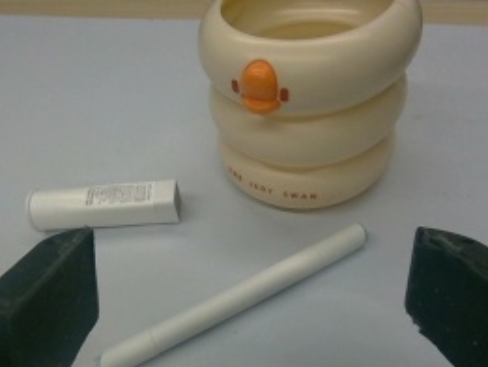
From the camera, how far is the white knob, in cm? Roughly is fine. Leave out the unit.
Not in frame
Give the pixel coordinates of a white pen.
(x=236, y=300)
Can you see the orange duck-bill knob? True or false?
True
Point to the cream ringed pen holder, then give the depth in cm.
(x=309, y=100), 17 centimeters
